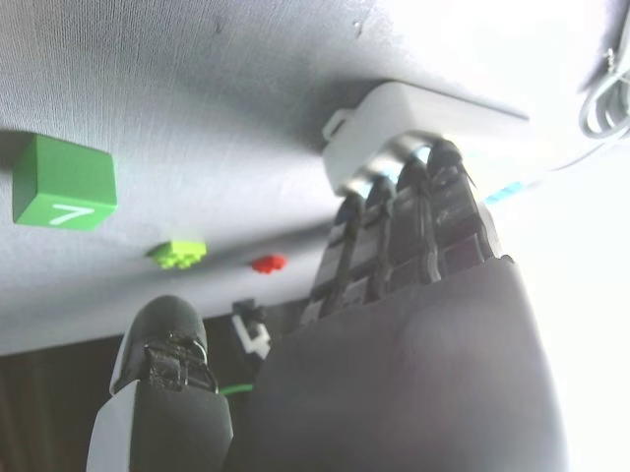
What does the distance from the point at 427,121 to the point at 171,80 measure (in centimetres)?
13.7

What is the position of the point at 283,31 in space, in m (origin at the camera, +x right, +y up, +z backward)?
(-0.023, 0.098, -0.146)

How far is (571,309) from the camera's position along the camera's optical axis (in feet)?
2.156

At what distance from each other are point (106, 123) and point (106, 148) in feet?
0.071

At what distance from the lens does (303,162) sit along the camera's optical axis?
0.836 feet

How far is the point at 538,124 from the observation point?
0.307 meters

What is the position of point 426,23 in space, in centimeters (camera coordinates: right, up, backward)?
(4.8, 11.4, -16.3)

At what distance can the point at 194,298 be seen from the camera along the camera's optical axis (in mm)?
574

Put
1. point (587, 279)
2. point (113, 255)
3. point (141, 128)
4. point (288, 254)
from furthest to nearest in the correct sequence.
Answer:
point (587, 279) > point (288, 254) > point (113, 255) > point (141, 128)

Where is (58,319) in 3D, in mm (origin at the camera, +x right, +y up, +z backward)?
(-405, -110, -463)

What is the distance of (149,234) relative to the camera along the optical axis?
0.969ft

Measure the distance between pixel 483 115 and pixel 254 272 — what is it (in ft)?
1.342

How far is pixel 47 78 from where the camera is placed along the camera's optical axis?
0.133 meters

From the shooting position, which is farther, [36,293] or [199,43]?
[36,293]

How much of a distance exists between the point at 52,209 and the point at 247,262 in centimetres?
31.2

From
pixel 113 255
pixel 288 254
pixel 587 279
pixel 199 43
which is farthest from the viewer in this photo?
pixel 587 279

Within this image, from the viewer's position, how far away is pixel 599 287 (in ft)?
2.001

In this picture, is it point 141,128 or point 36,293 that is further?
point 36,293

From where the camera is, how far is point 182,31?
0.133 m

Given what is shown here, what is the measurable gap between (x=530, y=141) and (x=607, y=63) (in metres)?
0.082

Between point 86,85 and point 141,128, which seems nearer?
point 86,85

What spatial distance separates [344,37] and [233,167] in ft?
0.390

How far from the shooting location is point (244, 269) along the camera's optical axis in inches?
19.71
